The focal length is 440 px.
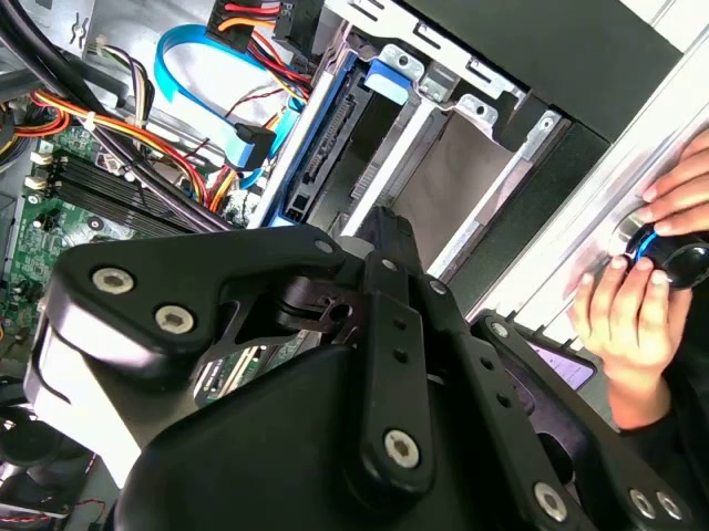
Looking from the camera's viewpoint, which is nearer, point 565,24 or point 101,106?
point 565,24

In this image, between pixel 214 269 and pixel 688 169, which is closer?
pixel 214 269

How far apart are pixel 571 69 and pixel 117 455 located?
169 mm

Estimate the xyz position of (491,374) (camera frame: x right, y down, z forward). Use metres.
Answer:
(0.029, 0.023, 0.092)

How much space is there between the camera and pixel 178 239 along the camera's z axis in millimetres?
89

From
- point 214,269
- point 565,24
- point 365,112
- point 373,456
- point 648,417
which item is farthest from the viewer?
point 648,417

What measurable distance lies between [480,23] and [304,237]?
3.67 inches

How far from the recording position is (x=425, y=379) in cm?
8.1

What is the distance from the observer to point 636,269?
14.51 inches

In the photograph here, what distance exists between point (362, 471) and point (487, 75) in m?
0.14

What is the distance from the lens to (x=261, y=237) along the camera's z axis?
0.341 feet

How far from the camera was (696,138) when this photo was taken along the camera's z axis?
341 millimetres

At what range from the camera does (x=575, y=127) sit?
0.16 meters

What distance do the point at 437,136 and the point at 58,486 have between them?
1.249 ft

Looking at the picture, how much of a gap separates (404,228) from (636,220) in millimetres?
324

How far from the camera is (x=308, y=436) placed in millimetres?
68

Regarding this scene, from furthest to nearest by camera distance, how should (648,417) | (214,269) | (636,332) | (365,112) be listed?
(648,417)
(636,332)
(365,112)
(214,269)

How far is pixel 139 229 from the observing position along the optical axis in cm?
33.8

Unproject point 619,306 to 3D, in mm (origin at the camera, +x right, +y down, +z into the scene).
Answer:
(232, 38, 379)

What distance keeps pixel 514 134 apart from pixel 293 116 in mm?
120

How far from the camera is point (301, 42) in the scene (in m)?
0.13

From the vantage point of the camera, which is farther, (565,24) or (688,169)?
(688,169)

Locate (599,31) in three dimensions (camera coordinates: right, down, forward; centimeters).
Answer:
(8.2, -7.7, 14.4)
